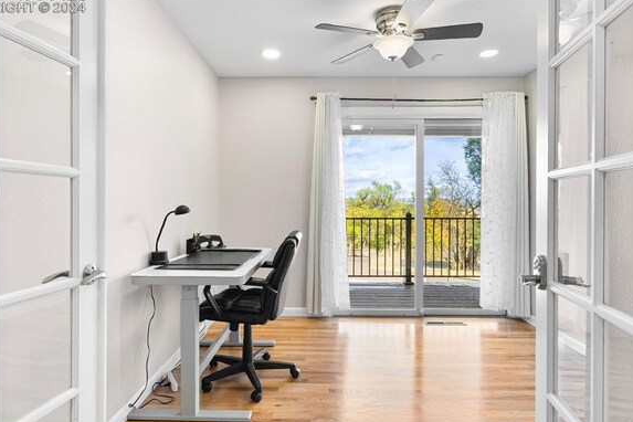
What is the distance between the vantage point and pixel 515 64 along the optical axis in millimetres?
3928

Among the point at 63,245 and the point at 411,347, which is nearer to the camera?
the point at 63,245

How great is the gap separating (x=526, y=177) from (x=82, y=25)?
4180mm

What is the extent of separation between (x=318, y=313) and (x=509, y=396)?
2082 millimetres

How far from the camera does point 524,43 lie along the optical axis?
342 centimetres

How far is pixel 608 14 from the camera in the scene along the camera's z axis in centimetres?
95

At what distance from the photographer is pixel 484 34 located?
3251 mm

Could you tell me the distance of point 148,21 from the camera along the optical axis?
8.20 ft

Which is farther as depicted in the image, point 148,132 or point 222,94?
point 222,94

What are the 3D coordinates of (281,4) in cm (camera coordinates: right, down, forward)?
(-25, -145, 271)

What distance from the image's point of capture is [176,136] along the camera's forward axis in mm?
3010

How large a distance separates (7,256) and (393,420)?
208 centimetres

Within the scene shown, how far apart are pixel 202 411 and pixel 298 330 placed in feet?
5.42

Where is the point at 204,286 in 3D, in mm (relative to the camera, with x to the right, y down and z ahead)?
(-702, 475, 2407)

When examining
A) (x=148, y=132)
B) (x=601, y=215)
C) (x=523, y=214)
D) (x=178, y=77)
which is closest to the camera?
(x=601, y=215)

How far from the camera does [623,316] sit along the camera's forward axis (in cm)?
90

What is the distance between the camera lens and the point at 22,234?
1044 millimetres

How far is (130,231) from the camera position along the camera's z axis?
2.29m

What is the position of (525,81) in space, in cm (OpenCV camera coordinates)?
(226, -141, 427)

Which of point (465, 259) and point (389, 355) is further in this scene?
point (465, 259)

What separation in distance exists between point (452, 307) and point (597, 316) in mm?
3667

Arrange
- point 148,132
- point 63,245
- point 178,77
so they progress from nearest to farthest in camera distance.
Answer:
1. point 63,245
2. point 148,132
3. point 178,77

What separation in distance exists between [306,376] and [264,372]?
322mm
